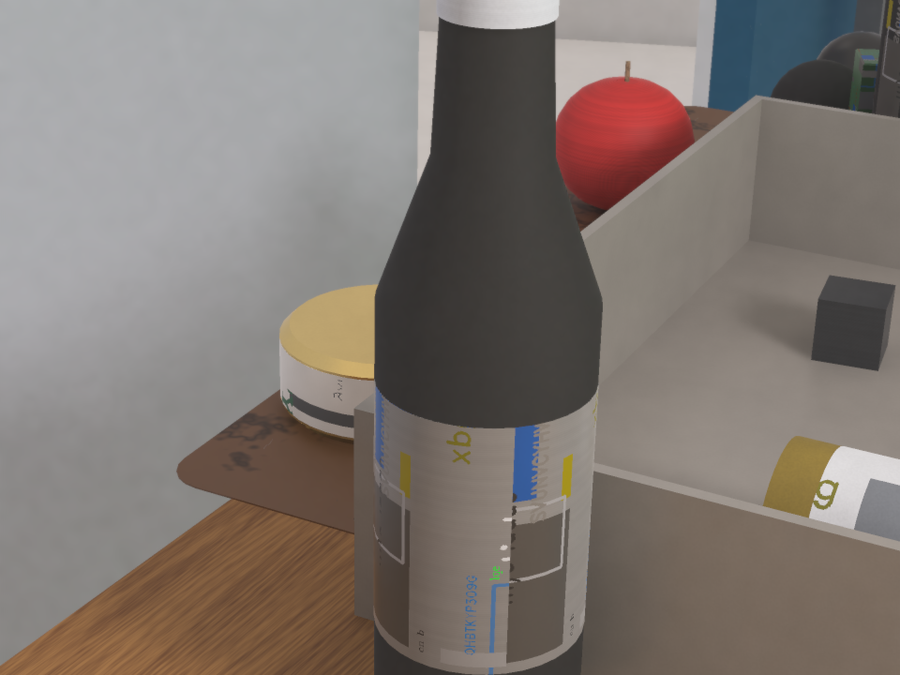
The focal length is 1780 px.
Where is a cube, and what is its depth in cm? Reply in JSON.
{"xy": [853, 322], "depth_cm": 74.1}
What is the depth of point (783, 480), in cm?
56.3
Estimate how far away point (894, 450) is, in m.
0.681
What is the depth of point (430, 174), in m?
0.448
